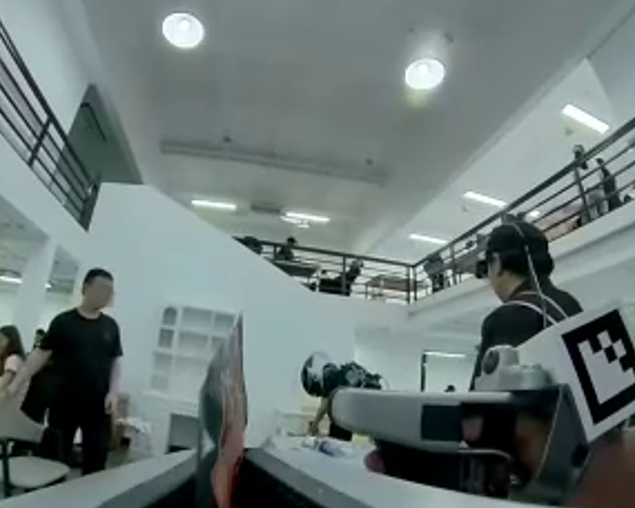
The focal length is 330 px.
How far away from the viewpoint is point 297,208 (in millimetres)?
10645

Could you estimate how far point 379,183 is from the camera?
9380 mm

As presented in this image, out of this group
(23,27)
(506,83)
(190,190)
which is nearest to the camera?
(23,27)

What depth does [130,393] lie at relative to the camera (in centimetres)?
387.0

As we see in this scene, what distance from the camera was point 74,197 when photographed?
457.7 centimetres

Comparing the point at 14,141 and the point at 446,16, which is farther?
the point at 446,16

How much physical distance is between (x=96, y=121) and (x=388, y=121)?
6482mm

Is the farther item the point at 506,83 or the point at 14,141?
the point at 506,83

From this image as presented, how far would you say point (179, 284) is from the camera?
4.707 metres

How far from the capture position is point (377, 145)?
312.20 inches

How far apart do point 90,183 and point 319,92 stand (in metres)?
4.677

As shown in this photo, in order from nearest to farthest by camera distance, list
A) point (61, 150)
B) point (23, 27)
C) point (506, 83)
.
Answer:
1. point (23, 27)
2. point (61, 150)
3. point (506, 83)

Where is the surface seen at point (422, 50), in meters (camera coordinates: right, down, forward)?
(1.913, -3.474, 5.541)

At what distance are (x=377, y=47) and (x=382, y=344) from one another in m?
6.369

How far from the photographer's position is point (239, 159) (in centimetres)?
837.7

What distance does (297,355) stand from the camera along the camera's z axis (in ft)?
16.334

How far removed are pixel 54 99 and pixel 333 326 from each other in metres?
5.407

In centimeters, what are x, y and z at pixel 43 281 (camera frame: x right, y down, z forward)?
(-341.4, 30.0, 334.0)

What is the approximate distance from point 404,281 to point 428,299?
54.54 inches

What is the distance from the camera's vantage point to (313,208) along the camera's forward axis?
10.657 metres

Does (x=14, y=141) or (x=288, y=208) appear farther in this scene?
(x=288, y=208)

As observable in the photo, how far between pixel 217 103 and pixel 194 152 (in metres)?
1.856

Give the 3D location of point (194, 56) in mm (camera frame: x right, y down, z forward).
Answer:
(-2055, -3677, 5490)
